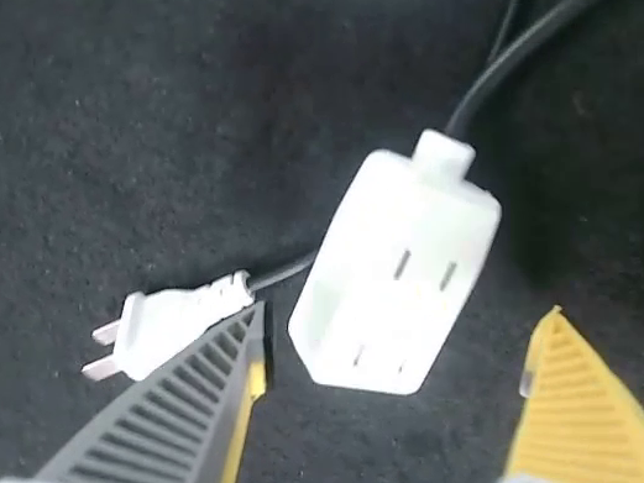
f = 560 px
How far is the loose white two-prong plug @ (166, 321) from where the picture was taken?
14.7 centimeters

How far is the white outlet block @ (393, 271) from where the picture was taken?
11.4 centimeters

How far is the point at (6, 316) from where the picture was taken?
18.3 centimeters

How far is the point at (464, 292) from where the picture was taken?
11.9 centimeters

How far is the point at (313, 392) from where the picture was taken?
15.9 centimeters

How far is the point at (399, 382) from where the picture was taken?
12.2 centimeters

